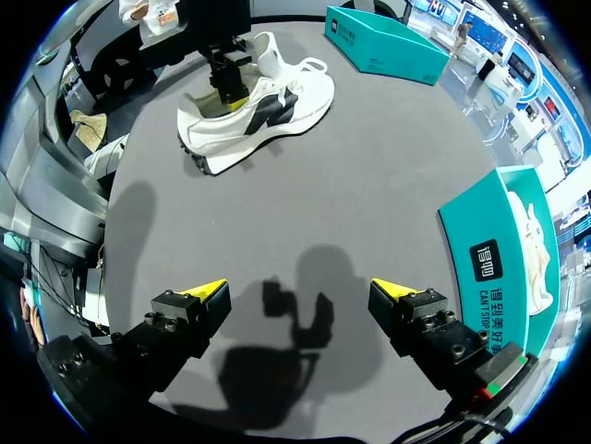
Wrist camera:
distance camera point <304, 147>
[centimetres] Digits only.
30.5

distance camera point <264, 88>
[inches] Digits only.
8.7

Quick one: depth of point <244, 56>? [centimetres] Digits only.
14.8

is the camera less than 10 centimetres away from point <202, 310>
yes

